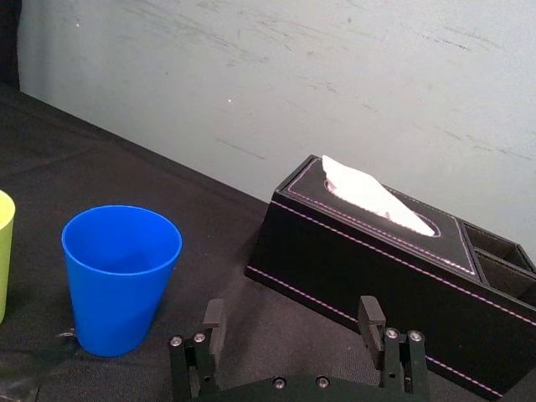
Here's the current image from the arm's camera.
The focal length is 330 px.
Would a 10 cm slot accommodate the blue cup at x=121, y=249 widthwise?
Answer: yes
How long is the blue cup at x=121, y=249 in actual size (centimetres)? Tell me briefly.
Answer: Roughly 9.4 cm.
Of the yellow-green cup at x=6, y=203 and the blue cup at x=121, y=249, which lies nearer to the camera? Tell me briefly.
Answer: Going with the yellow-green cup.
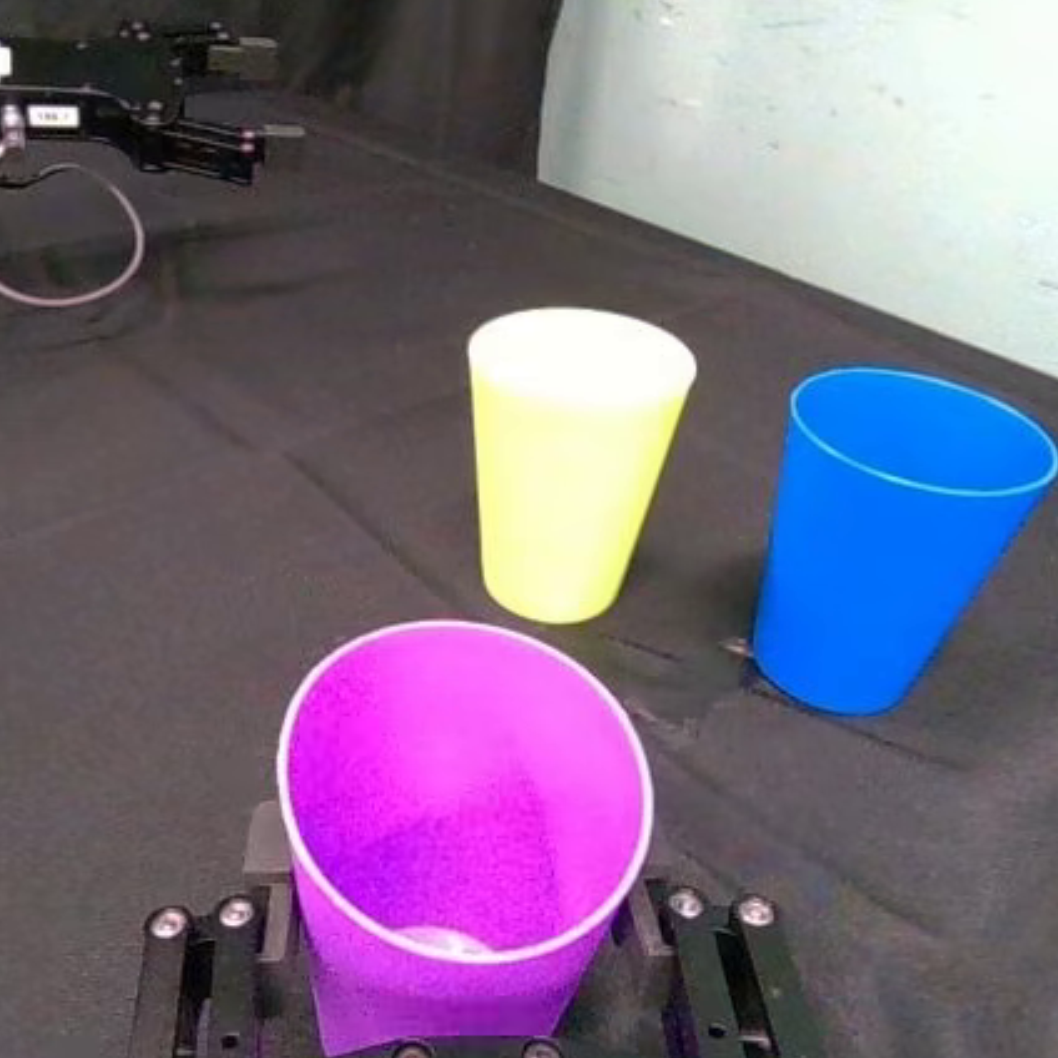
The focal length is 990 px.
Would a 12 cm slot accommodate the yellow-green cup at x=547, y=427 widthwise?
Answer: yes
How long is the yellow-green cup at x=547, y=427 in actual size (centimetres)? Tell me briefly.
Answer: Roughly 9.6 cm.
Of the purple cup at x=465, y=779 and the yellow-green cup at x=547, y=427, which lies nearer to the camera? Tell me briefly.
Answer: Going with the purple cup.
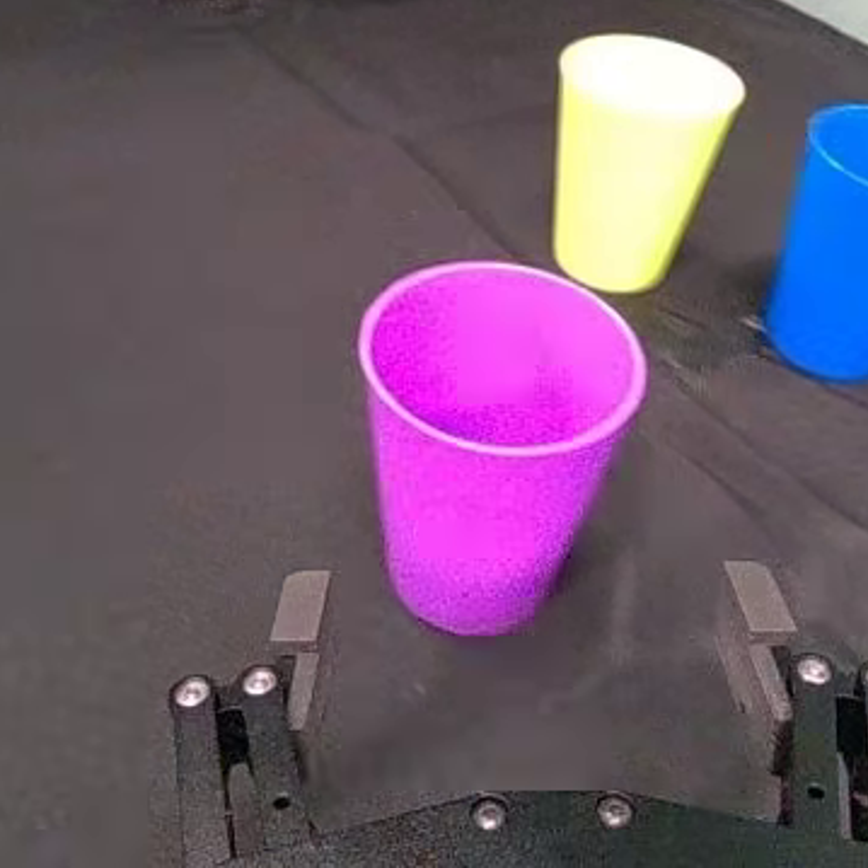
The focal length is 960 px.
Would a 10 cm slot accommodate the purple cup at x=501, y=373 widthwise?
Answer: yes
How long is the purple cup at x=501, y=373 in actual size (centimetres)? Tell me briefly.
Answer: Roughly 9.0 cm.
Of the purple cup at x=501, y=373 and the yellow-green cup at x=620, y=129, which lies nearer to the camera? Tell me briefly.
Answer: Going with the purple cup.
